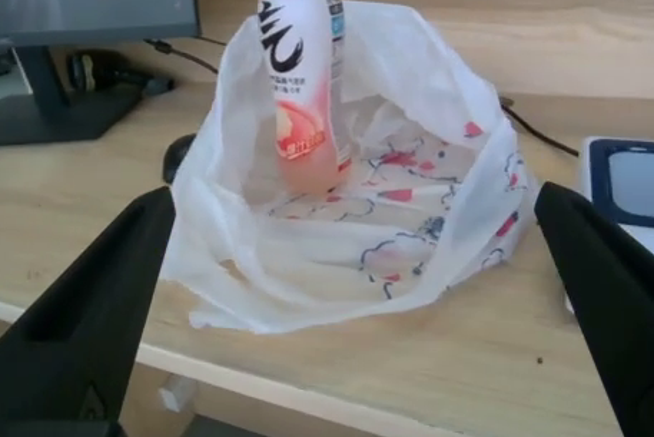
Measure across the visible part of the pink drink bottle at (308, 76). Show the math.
Real span ≈ 5.8 cm
Endpoints: (271, 80), (341, 73)
Apparent span = √((341 − 271)² + (80 − 73)²) = 70 px
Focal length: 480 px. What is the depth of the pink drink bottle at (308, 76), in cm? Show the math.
Depth = focal length × real span / apparent span = 480 × 5.8 / 70 = 39.8 cm
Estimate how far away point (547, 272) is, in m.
0.324
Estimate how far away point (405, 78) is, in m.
0.476
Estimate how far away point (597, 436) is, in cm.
23.0
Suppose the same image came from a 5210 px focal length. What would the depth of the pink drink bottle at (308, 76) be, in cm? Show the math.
Depth = focal length × real span / apparent span = 5210 × 5.8 / 70 = 431.7 cm
